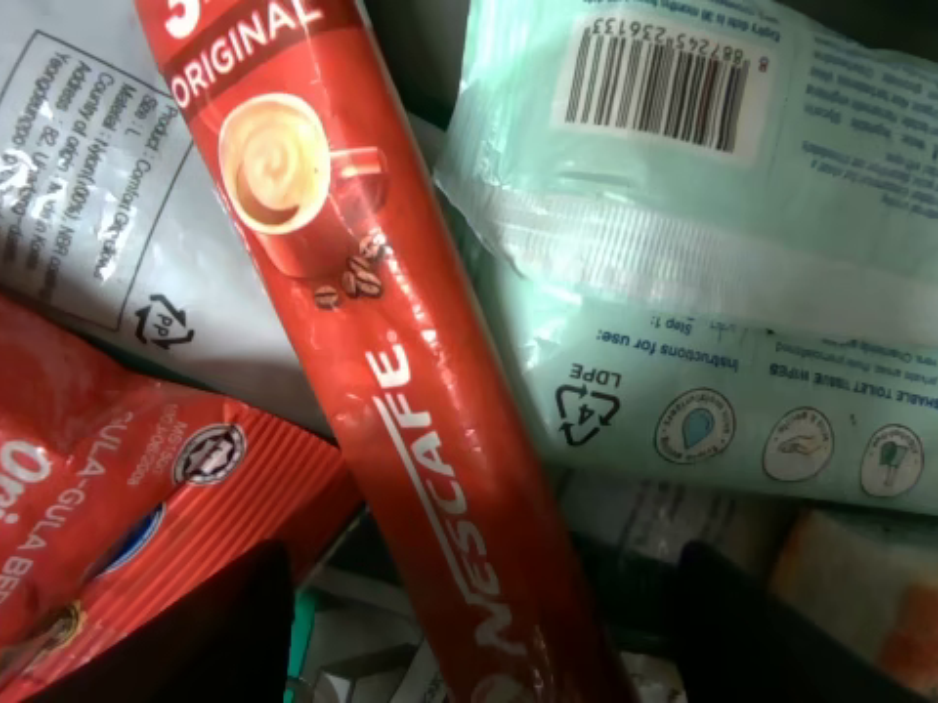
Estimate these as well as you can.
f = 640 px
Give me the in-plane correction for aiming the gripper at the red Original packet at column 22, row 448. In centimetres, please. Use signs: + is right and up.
(-4.9, 3.2)

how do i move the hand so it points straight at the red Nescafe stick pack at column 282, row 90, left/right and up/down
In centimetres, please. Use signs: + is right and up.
(-2.1, 6.7)

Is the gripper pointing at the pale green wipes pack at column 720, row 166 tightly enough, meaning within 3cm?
no

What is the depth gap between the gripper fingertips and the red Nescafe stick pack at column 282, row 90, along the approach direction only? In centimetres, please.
0.7

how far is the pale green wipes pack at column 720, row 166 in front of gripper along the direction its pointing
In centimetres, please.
1.7

